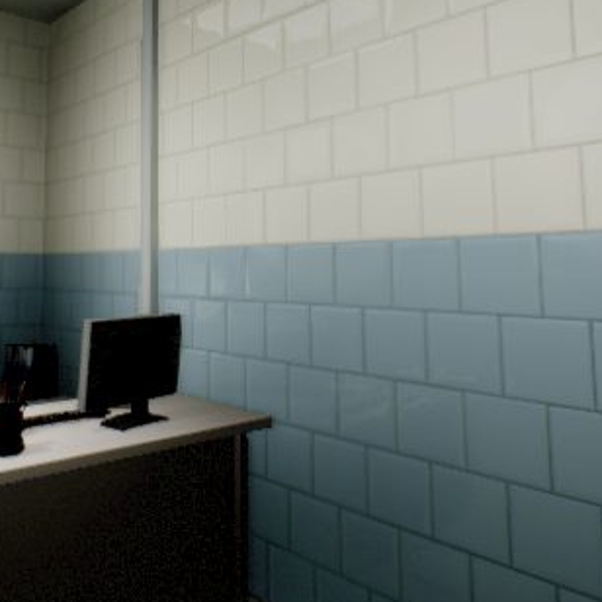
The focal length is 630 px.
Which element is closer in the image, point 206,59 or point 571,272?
point 571,272

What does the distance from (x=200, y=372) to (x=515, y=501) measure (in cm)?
148

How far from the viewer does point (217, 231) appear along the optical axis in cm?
297

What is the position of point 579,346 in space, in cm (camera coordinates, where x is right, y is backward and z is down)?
(75, -201, 11)

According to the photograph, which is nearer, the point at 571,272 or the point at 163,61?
the point at 571,272

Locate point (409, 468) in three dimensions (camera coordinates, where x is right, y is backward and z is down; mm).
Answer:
(337, -2385, 552)

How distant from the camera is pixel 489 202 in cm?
214

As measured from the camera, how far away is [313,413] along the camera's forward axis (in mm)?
2648

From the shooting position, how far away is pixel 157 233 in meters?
3.28

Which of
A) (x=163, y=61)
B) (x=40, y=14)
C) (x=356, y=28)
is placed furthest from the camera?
(x=40, y=14)

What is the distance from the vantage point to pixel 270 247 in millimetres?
2757

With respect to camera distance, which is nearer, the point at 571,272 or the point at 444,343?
the point at 571,272

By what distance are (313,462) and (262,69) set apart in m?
1.68

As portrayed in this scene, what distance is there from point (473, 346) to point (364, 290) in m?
0.44

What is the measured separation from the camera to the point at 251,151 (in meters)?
2.81

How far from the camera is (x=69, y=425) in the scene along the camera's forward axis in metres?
2.44

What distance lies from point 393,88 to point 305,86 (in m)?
0.43

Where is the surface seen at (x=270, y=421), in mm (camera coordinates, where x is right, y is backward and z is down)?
(-157, -2765, 488)

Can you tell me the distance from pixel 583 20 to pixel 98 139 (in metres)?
2.72

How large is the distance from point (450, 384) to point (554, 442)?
330 mm

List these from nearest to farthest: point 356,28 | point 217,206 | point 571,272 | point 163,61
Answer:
point 571,272 → point 356,28 → point 217,206 → point 163,61

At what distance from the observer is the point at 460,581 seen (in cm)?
229

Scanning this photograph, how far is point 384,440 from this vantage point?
244 cm
